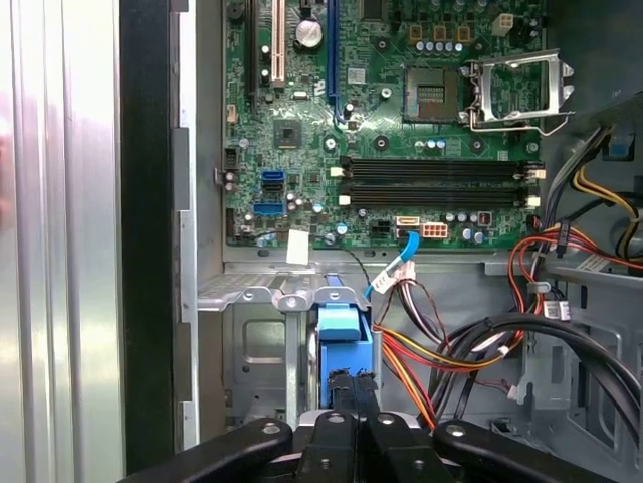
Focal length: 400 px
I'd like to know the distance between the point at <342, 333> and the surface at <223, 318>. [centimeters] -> 19.0 cm
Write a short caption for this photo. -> A black gripper reaches into an open desktop computer case with a green motherboard and loose cables.
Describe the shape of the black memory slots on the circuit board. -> They are long, narrow, straight bars.
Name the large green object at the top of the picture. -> It is a computer motherboard.
